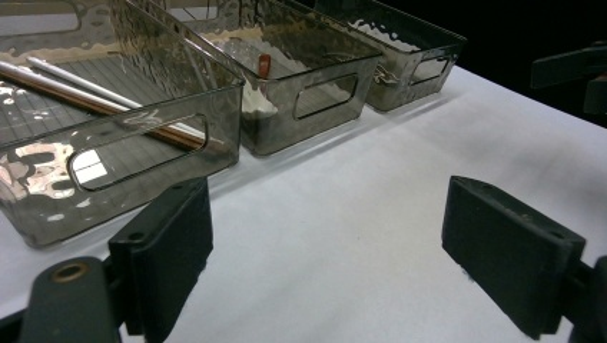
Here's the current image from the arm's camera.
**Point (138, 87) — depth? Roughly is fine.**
33 cm.

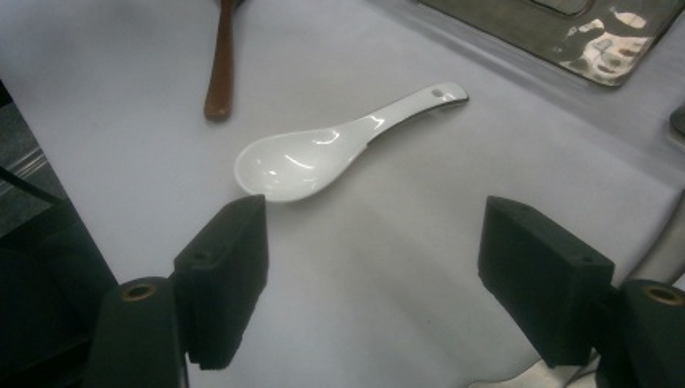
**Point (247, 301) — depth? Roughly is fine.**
8 cm.

